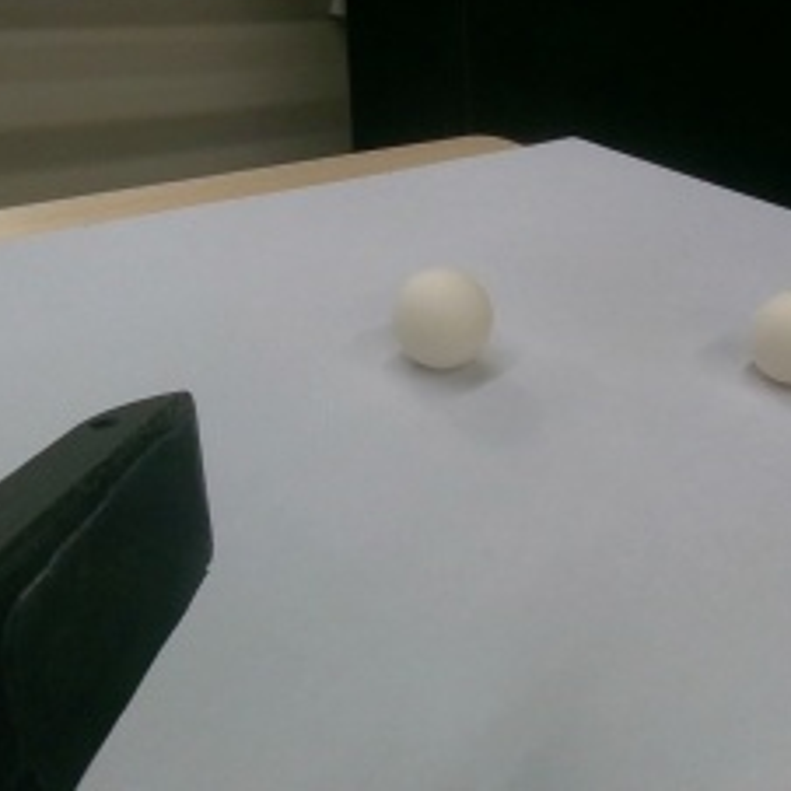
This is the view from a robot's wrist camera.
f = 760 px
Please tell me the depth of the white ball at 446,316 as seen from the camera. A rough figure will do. 29 centimetres.
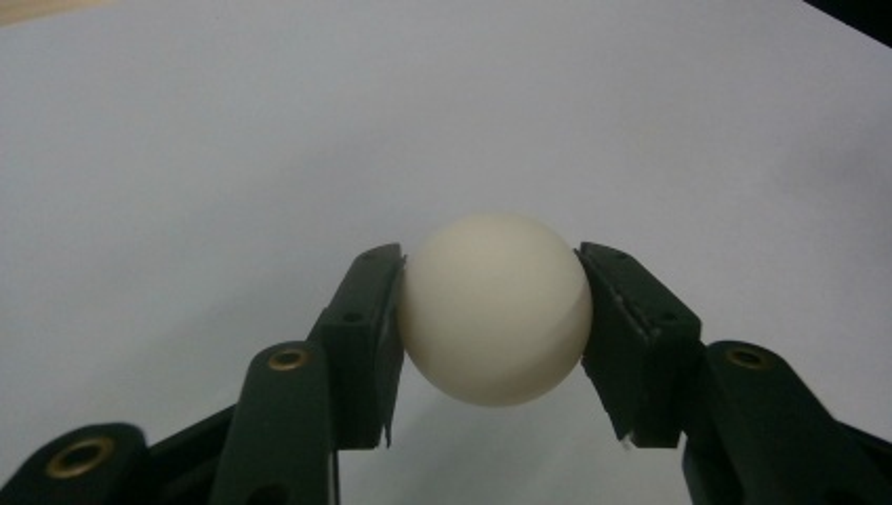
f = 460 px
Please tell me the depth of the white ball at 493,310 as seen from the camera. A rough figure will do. 7 centimetres.
